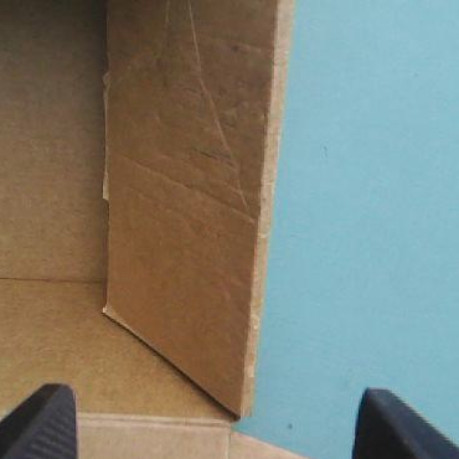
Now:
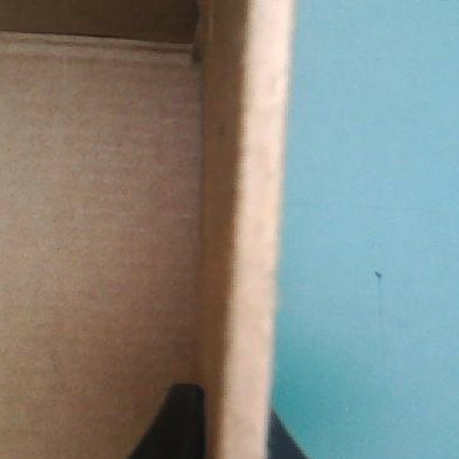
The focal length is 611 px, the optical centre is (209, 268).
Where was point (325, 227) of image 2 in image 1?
[302, 126]
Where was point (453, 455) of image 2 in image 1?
[371, 219]
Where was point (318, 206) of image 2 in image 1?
[298, 118]
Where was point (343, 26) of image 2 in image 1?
[304, 54]
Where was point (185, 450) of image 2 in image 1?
on the gripper
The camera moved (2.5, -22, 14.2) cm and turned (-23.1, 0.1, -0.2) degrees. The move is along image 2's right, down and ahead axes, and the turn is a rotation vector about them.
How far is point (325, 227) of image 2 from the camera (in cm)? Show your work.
Same point in image 1: (302, 126)
Lens distortion: small
Corrected for the turn = (302, 126) rotated by (23.1, -0.1, 0.2) degrees = (321, -178)
Disparity in y = -178 - 227 = -405 px
Pixels from centre = -178 - 268 = -446 px
Depth = (focal length × move down - pixels from centre × move ahead) / disparity = (611 × (-22) - (-446) × 14.2) / (-405) = (-13442 - (-6333.2)) / (-405) = -7108.8 / (-405) = 17.6 cm
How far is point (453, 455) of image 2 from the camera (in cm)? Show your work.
Same point in image 1: (371, 219)
Lens distortion: small
Corrected for the turn = (371, 219) rotated by (23.1, -0.1, 0.2) degrees = (391, -52)
Disparity in y = -52 - 455 = -507 px
Pixels from centre = -52 - 268 = -320 px
Depth = (focal length × move down - pixels from centre × move ahead) / disparity = (611 × (-22) - (-320) × 14.2) / (-507) = (-13442 - (-4544)) / (-507) = -8898 / (-507) = 17.6 cm
